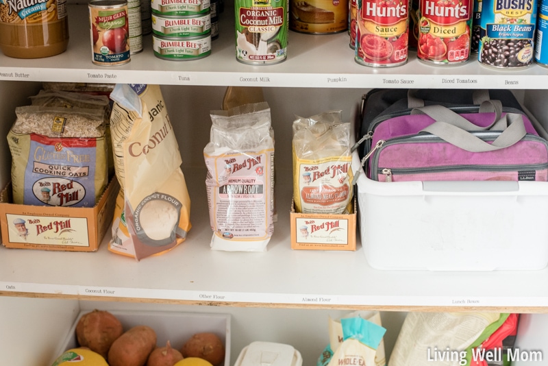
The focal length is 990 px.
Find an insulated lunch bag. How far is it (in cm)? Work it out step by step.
Pixel: (424, 97)
Endpoints: (362, 114), (512, 93)
Size in pixels = √((512 - 362)² + (114 - 93)²) = 151 px
Real size ≈ 22.4 cm
Depth = focal length · real size / size in pixels = 990 · 22.4 / 151 = 146.9 cm
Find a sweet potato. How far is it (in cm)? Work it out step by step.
Pixel: (98, 331)
Endpoints: (76, 337), (121, 325)
Size in pixels = √((121 - 76)² + (337 - 325)²) = 47 px
Real size ≈ 8.1 cm
Depth = focal length · real size / size in pixels = 990 · 8.1 / 47 = 170.6 cm
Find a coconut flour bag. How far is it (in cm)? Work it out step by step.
Pixel: (146, 175)
Endpoints: (138, 84), (153, 254)
Size in pixels = √((153 - 138)² + (254 - 84)²) = 171 px
Real size ≈ 24.3 cm
Depth = focal length · real size / size in pixels = 990 · 24.3 / 171 = 140.7 cm
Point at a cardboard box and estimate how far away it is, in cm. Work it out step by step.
Pixel: (322, 230)
Endpoints: (291, 229), (355, 232)
Size in pixels = √((355 - 291)² + (232 - 229)²) = 64 px
Real size ≈ 9.2 cm
Depth = focal length · real size / size in pixels = 990 · 9.2 / 64 = 142.3 cm
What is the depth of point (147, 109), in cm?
136.9
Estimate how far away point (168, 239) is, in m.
1.43
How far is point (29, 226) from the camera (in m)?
1.41
